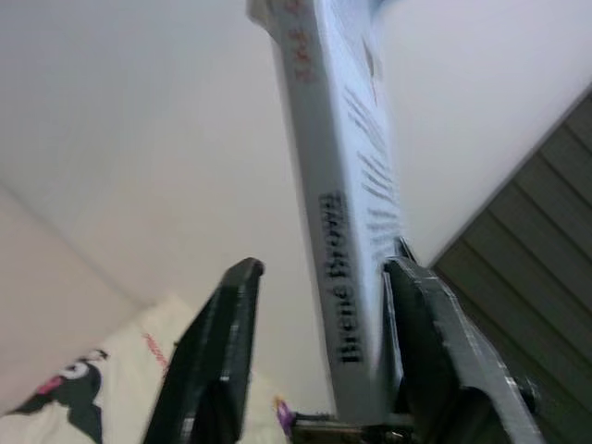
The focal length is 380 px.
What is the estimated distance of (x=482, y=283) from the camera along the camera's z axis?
35.27 inches

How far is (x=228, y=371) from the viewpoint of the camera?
70mm

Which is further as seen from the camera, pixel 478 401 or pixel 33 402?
pixel 33 402

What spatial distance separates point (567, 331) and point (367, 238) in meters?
1.057

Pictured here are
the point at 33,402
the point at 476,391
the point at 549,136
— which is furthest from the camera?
the point at 549,136

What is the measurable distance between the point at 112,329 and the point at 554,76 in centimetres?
122.7

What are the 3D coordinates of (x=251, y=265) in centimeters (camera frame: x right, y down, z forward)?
(-1.2, 1.2, 9.7)

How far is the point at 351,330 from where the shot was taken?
0.080 metres

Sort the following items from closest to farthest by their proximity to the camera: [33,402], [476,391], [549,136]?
[476,391] < [33,402] < [549,136]

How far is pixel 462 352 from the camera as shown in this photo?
6.8cm

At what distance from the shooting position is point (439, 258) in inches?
35.57

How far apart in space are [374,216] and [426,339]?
36 mm

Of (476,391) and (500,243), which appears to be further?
(500,243)

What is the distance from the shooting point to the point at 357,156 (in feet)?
0.315

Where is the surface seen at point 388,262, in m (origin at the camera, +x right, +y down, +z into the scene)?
(0.024, 0.011, 0.102)

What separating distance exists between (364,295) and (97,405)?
742 millimetres

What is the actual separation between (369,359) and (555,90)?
1.082 metres

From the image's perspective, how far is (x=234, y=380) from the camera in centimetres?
7.1

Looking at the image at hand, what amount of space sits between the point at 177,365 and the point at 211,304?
1.5 cm

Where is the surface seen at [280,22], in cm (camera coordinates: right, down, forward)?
(-0.4, -4.5, 8.5)

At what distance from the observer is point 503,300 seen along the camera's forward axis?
2.941 ft

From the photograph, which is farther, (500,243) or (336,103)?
(500,243)

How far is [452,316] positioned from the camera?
7.7 centimetres
